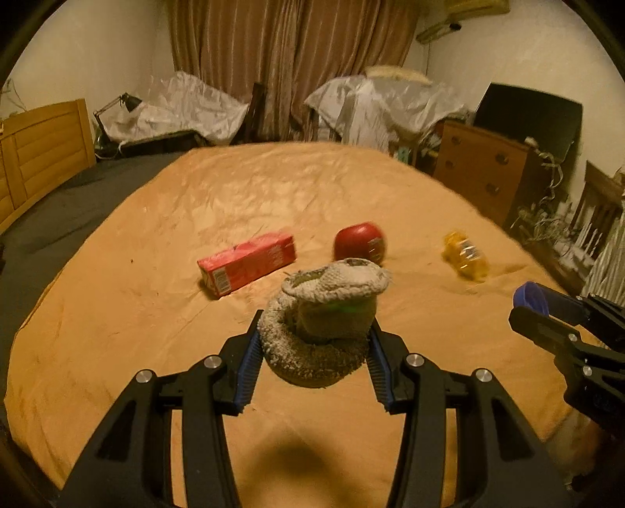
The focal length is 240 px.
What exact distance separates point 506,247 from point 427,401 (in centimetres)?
56.8

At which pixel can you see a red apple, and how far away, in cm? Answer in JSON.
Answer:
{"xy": [361, 242], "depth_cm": 30.3}

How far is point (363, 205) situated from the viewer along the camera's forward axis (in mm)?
545

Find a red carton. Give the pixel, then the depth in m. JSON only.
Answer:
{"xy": [246, 262], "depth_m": 0.288}

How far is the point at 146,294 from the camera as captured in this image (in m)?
0.27

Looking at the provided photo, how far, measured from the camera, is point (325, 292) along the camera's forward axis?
0.09 meters

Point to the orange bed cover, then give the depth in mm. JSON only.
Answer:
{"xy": [156, 313], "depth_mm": 242}

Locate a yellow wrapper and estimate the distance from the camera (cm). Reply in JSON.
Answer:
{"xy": [467, 256], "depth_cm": 32.8}

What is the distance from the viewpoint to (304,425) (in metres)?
0.17

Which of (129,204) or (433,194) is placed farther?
(433,194)

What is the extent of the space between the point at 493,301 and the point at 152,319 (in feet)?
1.57

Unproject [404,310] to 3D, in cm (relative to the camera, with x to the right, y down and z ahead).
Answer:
(11.2, 6.5, 28.1)

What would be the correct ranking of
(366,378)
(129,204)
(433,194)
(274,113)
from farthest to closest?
1. (274,113)
2. (433,194)
3. (129,204)
4. (366,378)

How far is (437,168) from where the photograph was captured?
153.5 centimetres

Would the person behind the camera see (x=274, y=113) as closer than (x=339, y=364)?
No

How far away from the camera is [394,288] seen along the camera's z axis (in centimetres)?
31.1

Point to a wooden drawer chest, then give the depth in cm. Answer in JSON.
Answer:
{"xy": [481, 168], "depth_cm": 109.9}

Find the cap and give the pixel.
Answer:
(531, 299)

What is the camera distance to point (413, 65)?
6.058ft

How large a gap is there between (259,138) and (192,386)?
2330 millimetres

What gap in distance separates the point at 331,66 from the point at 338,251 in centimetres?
239.5

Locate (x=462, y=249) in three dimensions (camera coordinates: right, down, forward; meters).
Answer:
(0.240, -0.016, 0.338)

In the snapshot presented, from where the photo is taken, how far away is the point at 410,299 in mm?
296
